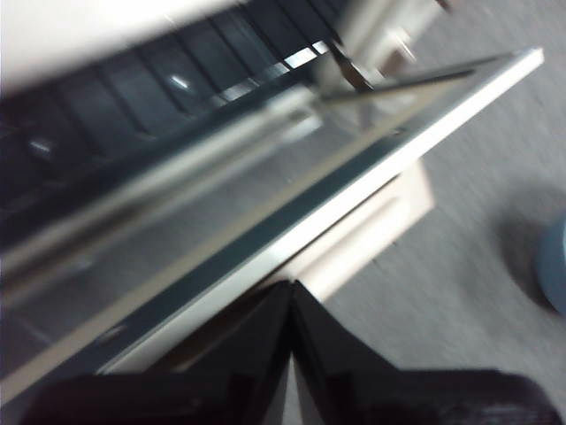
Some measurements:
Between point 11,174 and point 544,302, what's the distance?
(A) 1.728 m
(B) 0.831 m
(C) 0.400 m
(C) 0.400 m
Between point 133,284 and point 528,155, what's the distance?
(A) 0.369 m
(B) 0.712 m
(A) 0.369 m
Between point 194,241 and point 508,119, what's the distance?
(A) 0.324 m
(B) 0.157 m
(A) 0.324 m
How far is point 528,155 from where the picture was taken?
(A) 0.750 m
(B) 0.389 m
(B) 0.389 m
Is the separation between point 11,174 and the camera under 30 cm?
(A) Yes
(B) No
(A) Yes
